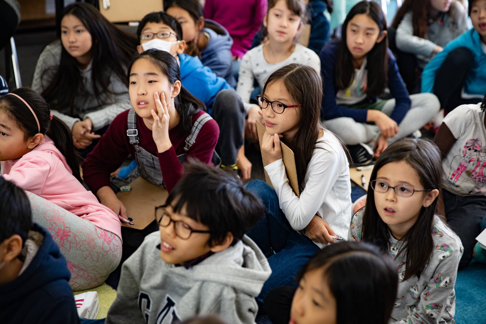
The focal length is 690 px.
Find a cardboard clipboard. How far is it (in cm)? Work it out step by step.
Pixel: (286, 162)
Opposite edges: (256, 121), (299, 196)
Size in the image = √((299 - 256)² + (196 - 121)²) = 86 px
Real size ≈ 24.2 cm
Depth = focal length × real size / size in the image = 690 × 24.2 / 86 = 194.2 cm
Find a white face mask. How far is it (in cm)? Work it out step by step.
Pixel: (158, 44)
Opposite edges: (142, 44), (179, 40)
Size in the image = √((179 - 142)² + (44 - 40)²) = 37 px
Real size ≈ 13.3 cm
Depth = focal length × real size / size in the image = 690 × 13.3 / 37 = 248.0 cm
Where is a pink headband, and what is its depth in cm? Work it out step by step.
Pixel: (29, 109)
Opposite edges: (11, 92), (39, 132)
Size in the image = √((39 - 11)² + (132 - 92)²) = 49 px
Real size ≈ 14.1 cm
Depth = focal length × real size / size in the image = 690 × 14.1 / 49 = 198.6 cm
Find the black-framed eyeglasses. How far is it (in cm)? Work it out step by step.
Pixel: (396, 188)
Opposite edges: (369, 183), (433, 189)
Size in the image = √((433 - 369)² + (189 - 183)²) = 64 px
Real size ≈ 16.0 cm
Depth = focal length × real size / size in the image = 690 × 16.0 / 64 = 172.5 cm
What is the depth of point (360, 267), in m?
1.428
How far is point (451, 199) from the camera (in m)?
2.185
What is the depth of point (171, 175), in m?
2.046
